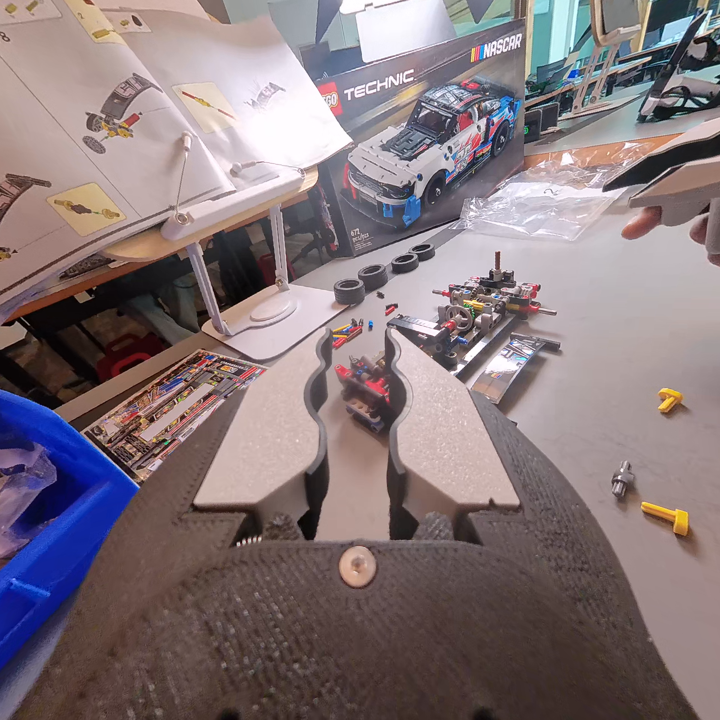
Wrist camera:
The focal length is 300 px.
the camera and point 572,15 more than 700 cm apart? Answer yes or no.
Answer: no
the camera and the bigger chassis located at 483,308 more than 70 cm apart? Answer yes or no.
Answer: no
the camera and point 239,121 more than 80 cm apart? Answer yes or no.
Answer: no
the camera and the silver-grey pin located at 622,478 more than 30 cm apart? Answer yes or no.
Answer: no
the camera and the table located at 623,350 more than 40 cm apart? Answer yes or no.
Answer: no
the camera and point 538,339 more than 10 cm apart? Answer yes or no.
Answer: yes
